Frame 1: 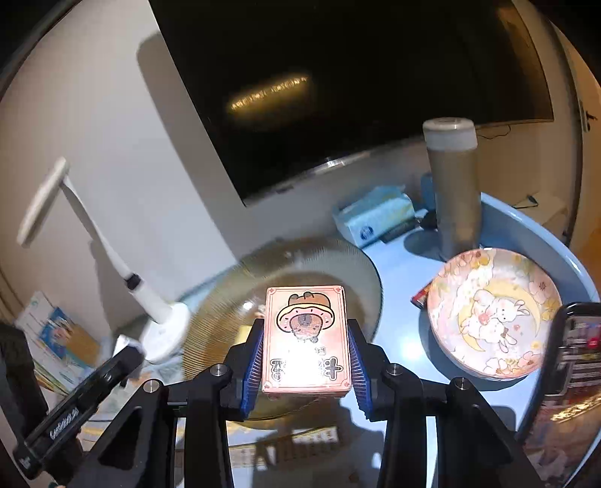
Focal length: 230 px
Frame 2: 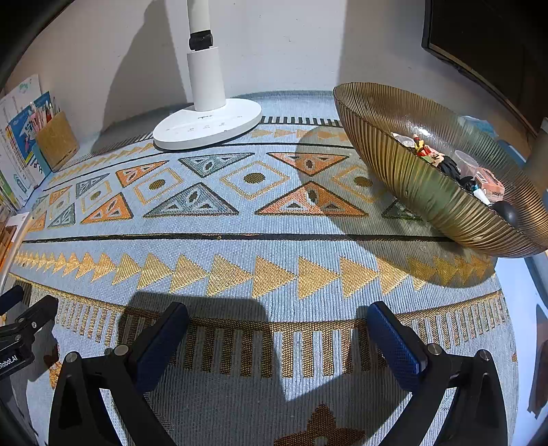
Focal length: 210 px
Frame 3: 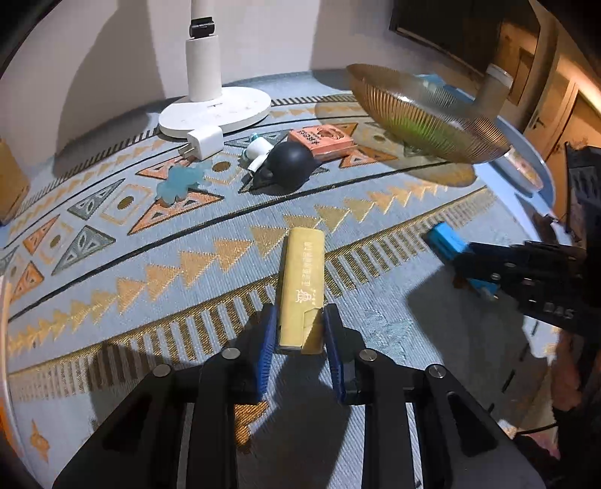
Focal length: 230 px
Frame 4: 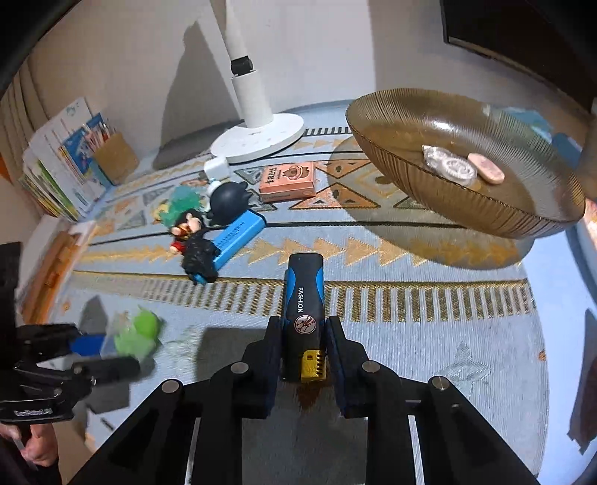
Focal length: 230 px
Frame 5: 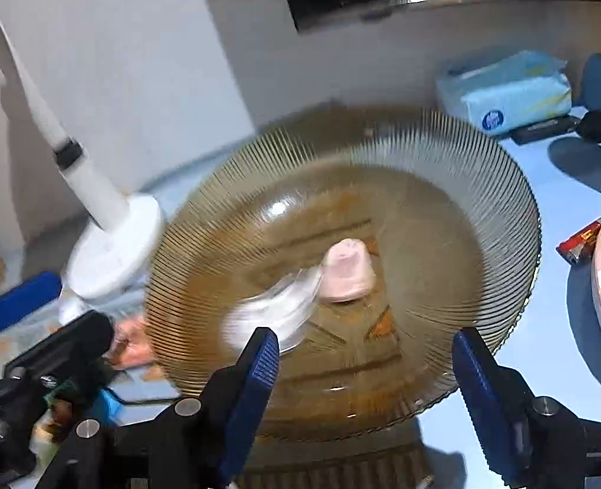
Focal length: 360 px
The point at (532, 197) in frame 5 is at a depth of 17.8 centimeters.
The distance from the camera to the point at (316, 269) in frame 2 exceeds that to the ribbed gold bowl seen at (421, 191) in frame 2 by 3.2 centimeters.
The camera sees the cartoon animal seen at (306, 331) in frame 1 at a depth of 10.3 centimeters.
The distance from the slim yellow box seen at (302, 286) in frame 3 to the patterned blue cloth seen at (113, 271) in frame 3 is 13.8 centimeters.
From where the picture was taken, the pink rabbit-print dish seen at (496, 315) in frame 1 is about 19.6 centimeters away.
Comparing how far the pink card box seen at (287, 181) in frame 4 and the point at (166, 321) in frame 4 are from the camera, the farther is the pink card box seen at (287, 181) in frame 4.
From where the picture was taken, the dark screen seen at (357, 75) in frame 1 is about 23.7 centimeters away.
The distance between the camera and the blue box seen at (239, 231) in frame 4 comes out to 19.7 centimeters.
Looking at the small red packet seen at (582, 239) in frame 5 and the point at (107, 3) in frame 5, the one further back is the point at (107, 3) in frame 5.
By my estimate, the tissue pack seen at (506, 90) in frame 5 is 29.1 centimeters from the camera.
